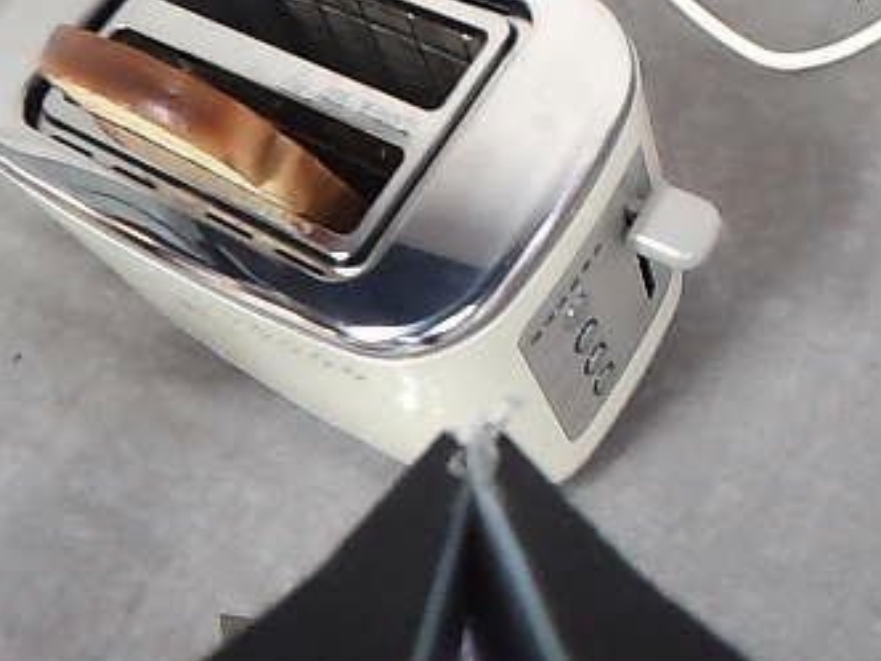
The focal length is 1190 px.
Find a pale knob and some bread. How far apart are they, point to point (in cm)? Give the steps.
Pale knob: at (672, 226), depth: about 40.7 cm
Bread: at (208, 131), depth: about 35.4 cm
Offset across the image: about 14.8 cm
Depth offset = 40.7 - 35.4 = 5.3 cm
Straight-line distance = sqrt(offset across the image^2 + depth offset^2) = sqrt(14.8^2 + 5.3^2) = 15.7 cm
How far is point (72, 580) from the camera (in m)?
0.545
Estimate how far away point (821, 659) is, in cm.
45.8
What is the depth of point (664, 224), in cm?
40.8
